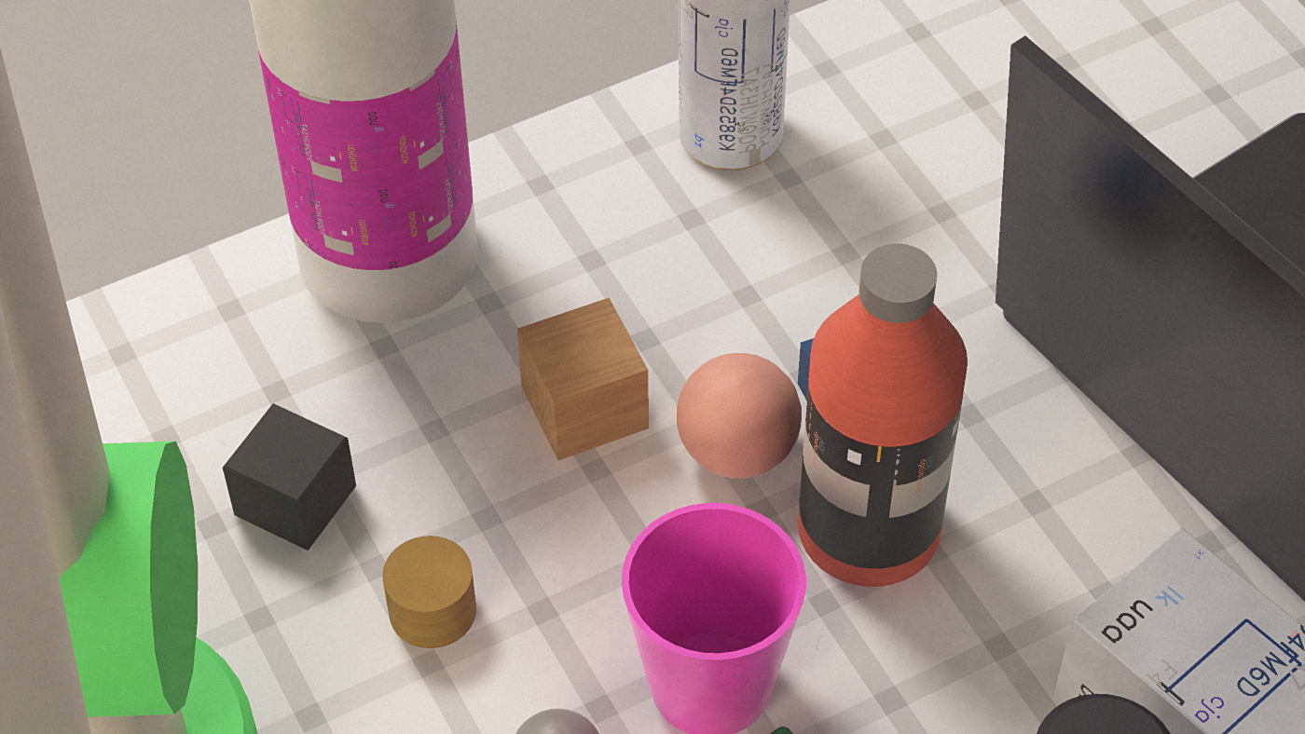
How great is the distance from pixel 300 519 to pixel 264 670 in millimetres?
68

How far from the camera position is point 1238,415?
105.0 centimetres

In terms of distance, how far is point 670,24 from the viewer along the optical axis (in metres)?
2.591

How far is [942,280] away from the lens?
120.9 cm

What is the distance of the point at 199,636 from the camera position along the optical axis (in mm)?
1090

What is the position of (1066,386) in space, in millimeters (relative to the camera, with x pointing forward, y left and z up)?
(1170, -195, -9)

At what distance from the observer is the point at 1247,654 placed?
3.299 ft

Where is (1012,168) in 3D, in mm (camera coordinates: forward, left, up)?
(1096, -158, 88)

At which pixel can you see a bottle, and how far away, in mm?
(881,424), 1006 mm

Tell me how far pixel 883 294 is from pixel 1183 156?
1.128ft

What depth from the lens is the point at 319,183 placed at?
112.1 centimetres

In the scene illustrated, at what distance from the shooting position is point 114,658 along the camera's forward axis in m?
0.872

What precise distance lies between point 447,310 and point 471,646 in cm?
18.8

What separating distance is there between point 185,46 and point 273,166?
19.7 centimetres

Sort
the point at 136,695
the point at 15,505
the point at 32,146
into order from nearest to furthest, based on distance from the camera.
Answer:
the point at 15,505 → the point at 136,695 → the point at 32,146

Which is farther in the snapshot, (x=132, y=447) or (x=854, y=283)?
(x=854, y=283)

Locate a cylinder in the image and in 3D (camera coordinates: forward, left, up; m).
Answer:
(430, 591), at (1.068, 0.095, -0.096)

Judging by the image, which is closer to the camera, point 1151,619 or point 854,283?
point 1151,619

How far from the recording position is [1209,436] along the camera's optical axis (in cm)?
108.3
